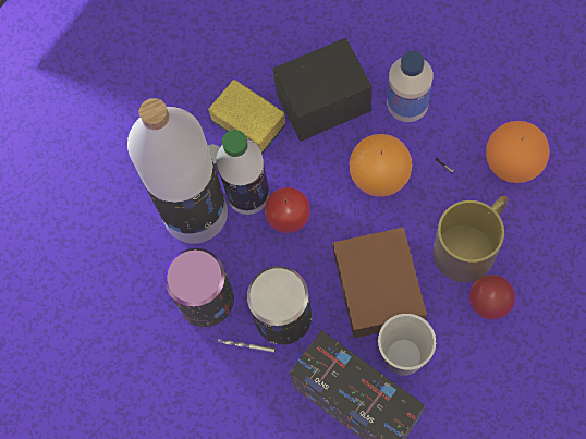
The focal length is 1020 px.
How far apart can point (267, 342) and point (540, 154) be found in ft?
1.40

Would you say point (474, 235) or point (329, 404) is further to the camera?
point (474, 235)

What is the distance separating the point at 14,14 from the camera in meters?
1.50

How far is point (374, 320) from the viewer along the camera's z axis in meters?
1.26

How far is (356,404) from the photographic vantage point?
3.856ft

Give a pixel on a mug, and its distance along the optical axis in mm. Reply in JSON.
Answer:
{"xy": [468, 239], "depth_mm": 1337}

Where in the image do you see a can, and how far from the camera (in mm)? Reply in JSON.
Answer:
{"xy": [199, 287], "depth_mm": 1224}

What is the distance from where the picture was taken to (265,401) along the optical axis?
128.3 cm

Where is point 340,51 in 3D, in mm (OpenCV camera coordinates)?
(63, -225, 1362)

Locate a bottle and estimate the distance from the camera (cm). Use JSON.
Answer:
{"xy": [242, 173], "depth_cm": 124.9}

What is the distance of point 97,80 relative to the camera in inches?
57.25

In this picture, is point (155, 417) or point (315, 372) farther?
point (155, 417)

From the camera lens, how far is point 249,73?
4.738 ft

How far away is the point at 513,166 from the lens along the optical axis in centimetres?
130.7

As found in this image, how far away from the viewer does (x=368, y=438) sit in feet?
3.98

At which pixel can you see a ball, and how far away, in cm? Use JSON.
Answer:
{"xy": [491, 296], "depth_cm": 125.6}

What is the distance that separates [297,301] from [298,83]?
0.31 meters

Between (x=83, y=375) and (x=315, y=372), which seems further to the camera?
(x=83, y=375)

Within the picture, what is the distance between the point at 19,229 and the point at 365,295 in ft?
1.58

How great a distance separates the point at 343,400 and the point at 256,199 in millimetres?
301

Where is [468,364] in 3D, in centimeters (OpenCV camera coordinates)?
(22.2, 18.3, 128.5)
